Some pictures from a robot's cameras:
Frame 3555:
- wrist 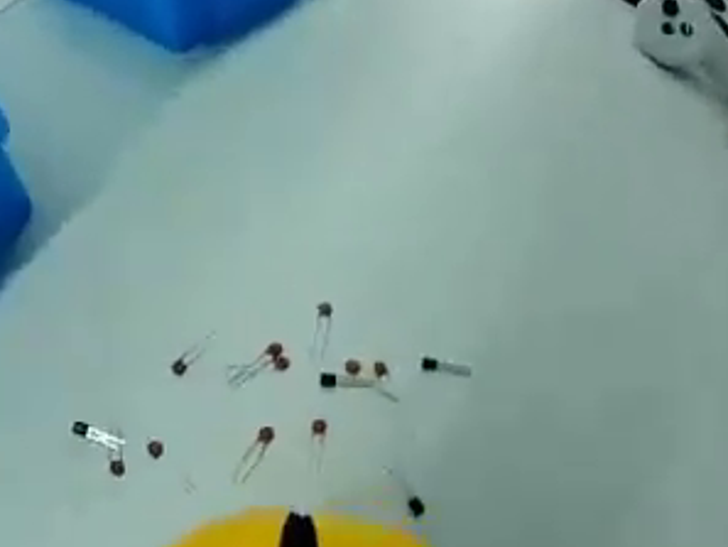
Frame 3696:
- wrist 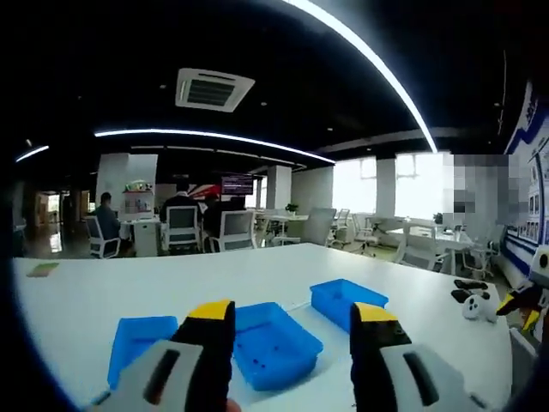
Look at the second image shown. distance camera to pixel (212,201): 2208 mm
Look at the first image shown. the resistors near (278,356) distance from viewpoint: 178 mm
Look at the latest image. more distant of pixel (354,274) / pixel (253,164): Pixel (253,164)
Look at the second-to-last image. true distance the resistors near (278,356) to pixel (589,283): 140 mm
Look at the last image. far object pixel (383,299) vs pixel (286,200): Pixel (286,200)
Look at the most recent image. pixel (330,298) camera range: 375 mm
